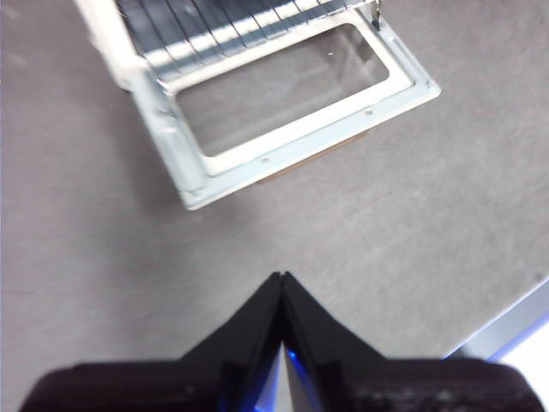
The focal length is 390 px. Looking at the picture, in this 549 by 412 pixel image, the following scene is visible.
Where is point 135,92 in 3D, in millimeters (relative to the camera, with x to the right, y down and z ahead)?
(-146, -115, 393)

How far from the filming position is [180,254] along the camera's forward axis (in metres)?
0.38

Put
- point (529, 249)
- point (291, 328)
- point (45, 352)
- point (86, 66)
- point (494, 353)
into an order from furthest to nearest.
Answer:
point (86, 66) > point (529, 249) > point (494, 353) > point (45, 352) > point (291, 328)

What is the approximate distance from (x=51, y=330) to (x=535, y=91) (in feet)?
1.95

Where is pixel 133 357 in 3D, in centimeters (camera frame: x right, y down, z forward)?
(-13.2, 13.5, 34.9)

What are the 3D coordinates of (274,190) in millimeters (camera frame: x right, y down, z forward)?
(-7, -18, 414)

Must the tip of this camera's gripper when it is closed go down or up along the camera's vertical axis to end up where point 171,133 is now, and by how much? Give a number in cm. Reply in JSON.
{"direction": "up", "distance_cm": 10.0}

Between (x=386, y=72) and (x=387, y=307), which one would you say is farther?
(x=386, y=72)

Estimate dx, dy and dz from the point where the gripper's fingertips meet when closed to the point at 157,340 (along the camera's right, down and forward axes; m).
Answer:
(-0.113, 0.092, 0.232)

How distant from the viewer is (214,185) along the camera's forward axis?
360 millimetres

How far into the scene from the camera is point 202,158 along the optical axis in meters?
0.37

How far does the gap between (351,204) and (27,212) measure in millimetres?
326

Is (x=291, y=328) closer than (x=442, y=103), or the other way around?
(x=291, y=328)

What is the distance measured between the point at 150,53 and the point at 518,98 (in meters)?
0.43

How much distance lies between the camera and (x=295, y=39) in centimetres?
43.4

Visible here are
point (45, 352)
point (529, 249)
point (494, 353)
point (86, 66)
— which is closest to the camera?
point (45, 352)

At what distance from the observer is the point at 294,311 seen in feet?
0.33

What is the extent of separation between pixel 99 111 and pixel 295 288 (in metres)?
0.40

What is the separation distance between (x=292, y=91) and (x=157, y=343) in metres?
0.31

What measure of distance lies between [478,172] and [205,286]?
32.2 centimetres

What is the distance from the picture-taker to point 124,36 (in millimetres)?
355

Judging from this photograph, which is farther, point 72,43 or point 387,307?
point 72,43

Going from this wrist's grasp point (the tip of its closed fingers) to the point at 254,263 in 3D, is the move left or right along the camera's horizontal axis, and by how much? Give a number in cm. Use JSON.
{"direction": "left", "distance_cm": 2.8}

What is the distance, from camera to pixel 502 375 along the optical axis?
54 millimetres

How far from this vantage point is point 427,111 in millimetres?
461

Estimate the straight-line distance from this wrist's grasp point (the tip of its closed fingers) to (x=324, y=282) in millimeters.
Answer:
269

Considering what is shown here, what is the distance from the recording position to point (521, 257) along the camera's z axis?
0.41 metres
